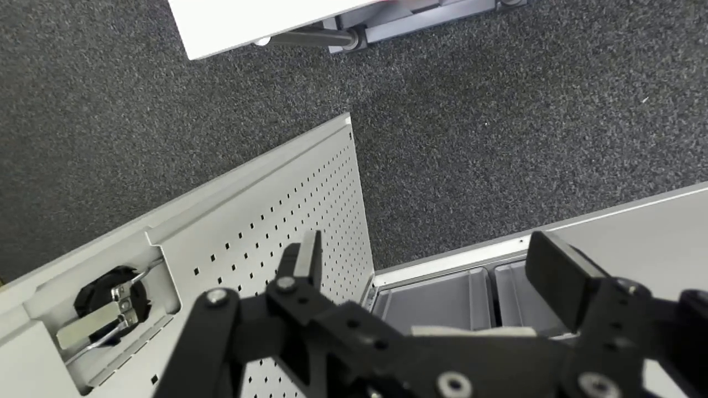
<question>What is the depth value of the spot at 642,19?</question>
<answer>That's 995 millimeters.</answer>
<question>Depth to the spot at 667,104, please.</question>
<answer>Maybe 1046 millimeters.</answer>
<question>How far is the spot at 399,250 from me, looking through this camera?</question>
<answer>Depth: 1430 millimeters.</answer>
<question>The spot at 154,132 and the spot at 676,215: distance?</question>
<answer>Around 1784 millimeters.</answer>
<question>Say which is nearer to the lens: the spot at 154,132 or the spot at 676,215.</question>
<answer>It's the spot at 676,215.</answer>
<question>Give the 3D distance separating the spot at 249,120 and the spot at 642,19.</question>
<answer>Around 1225 millimeters, point to point.</answer>
<question>please estimate depth for the spot at 249,120</question>
<answer>Somewhere near 1408 millimeters.</answer>
<question>how far the spot at 399,250 from the spot at 218,255</question>
<answer>Estimated: 949 millimeters.</answer>
